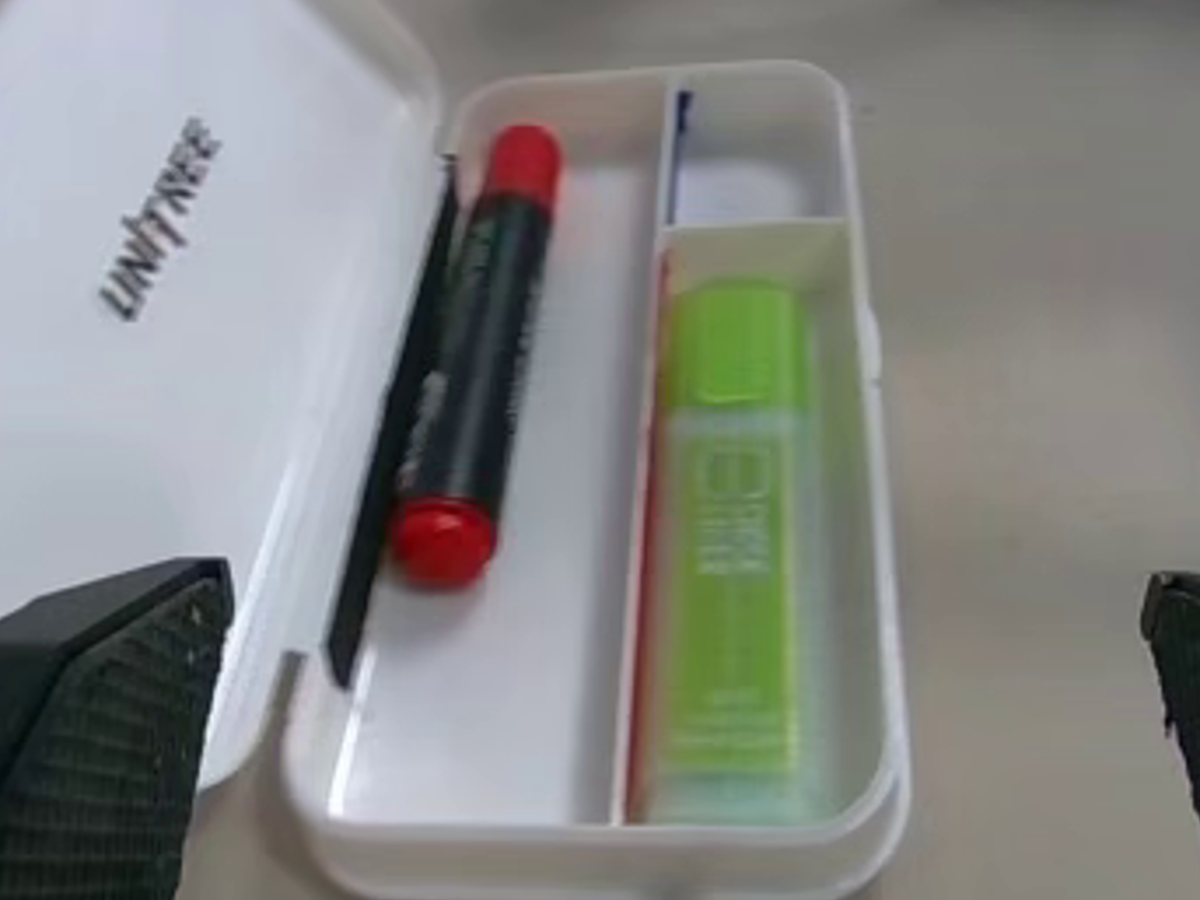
- If the aim is to nudge the stubby light-green highlighter marker @ <729, 712> so it ends up further from the red marker @ <467, 421>, should the gripper contact the stubby light-green highlighter marker @ <729, 712> on its left or right side from the camera's perspective?
- Left
- Calling sorted(objects, key=lambda o: o.y) on pixel coordinates with y pointing down, which is last, the red marker @ <467, 421> or the stubby light-green highlighter marker @ <729, 712>?
- The stubby light-green highlighter marker
- Reading the objects left to right like words in a sentence, does the red marker @ <467, 421> come after or before the stubby light-green highlighter marker @ <729, 712>?
- Before
